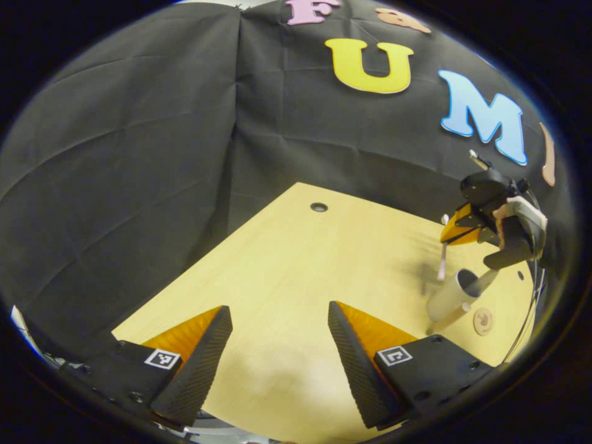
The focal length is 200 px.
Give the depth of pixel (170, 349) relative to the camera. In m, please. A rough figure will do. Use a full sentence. By my estimate, pixel (170, 349) is 0.07m from the camera.
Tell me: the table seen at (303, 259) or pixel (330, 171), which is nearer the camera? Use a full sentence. Between the table seen at (303, 259) and pixel (330, 171), the one that comes first in depth is the table seen at (303, 259).
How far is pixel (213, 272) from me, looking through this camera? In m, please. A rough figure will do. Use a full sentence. The camera is separated from pixel (213, 272) by 0.36m.
